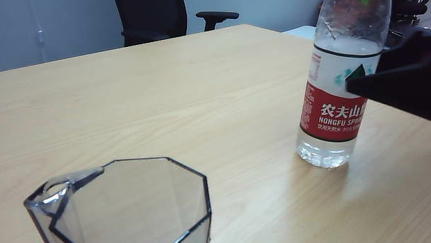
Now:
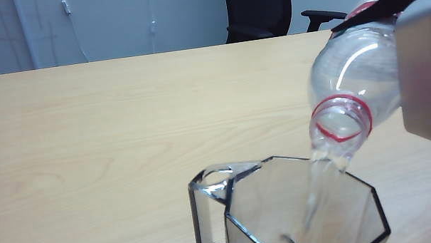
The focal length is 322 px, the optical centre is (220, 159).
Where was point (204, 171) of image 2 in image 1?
[45, 185]
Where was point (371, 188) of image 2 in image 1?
[203, 177]
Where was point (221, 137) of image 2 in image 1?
[102, 146]
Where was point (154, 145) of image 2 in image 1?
[25, 165]
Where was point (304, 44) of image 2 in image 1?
[191, 45]
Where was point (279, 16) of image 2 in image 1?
[175, 19]
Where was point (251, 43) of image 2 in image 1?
[139, 47]
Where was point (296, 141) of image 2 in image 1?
[180, 140]
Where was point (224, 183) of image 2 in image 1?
[58, 195]
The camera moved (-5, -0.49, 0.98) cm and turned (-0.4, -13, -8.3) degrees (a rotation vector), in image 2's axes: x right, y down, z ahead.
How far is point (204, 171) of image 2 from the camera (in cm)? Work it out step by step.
Match in image 1: (45, 185)
Lens distortion: small
Corrected for the turn = (45, 185) rotated by (0.4, 13, 8.3) degrees = (129, 162)
Shift in x = 129 - 204 = -75 px
Pixels from centre = 129 - 220 = -91 px
Depth = (focal length * move right - pixels from centre * move ahead) / shift = (322 * (-5) - (-91) * 0.98) / (-75) = (-1610 - (-89.18)) / (-75) = -1520.82 / (-75) = 20.3 cm
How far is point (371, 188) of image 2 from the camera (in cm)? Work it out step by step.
Match in image 1: (203, 177)
Lens distortion: small
Corrected for the turn = (203, 177) rotated by (0.4, 13, 8.3) degrees = (274, 178)
Shift in x = 274 - 371 = -97 px
Pixels from centre = 274 - 220 = 54 px
Depth = (focal length * move right - pixels from centre * move ahead) / shift = (322 * (-5) - 54 * 0.98) / (-97) = (-1610 - 52.92) / (-97) = -1662.92 / (-97) = 17.1 cm
